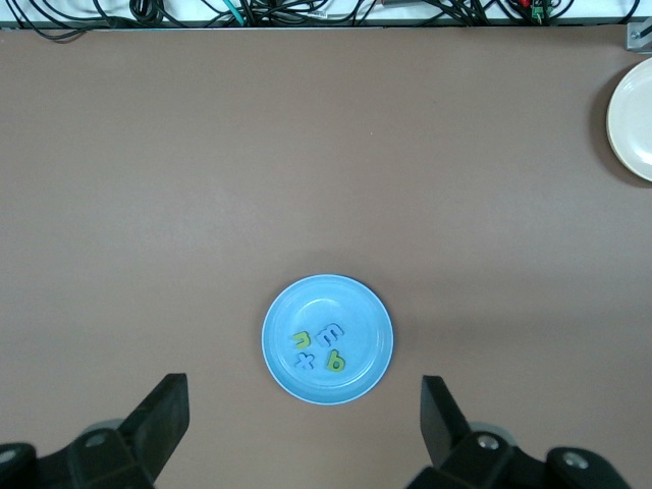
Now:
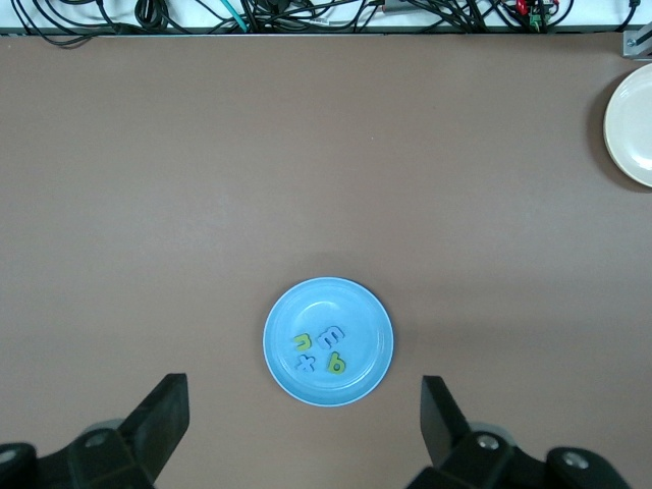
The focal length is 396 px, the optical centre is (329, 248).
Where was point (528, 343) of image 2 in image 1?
[529, 341]
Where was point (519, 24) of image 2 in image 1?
[520, 17]
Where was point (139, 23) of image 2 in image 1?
[134, 17]
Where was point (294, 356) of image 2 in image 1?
[293, 353]
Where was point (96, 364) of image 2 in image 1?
[93, 362]
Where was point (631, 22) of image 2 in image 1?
[635, 14]
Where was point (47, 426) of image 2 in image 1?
[44, 425]
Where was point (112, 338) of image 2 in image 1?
[109, 337]
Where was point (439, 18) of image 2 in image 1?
[439, 11]
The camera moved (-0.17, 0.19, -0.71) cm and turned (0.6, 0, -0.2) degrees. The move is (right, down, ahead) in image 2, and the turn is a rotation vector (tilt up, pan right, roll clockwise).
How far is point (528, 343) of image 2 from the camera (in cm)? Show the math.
Same point in image 1: (529, 341)
Lens distortion: small
Without the rotation = (529, 341) rotated by (-0.6, 0, 0.2) degrees = (529, 346)
Disparity in y = 346 - 343 = 3 px, too small to triangulate
Estimated depth ≈ 62.8 cm
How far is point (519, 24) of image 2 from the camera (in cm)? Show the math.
Same point in image 1: (520, 17)
Lens distortion: small
Without the rotation = (520, 17) rotated by (-0.6, 0, 0.2) degrees = (520, 23)
Disparity in x = 520 - 519 = 1 px, too small to triangulate
Estimated depth ≈ 63.7 cm
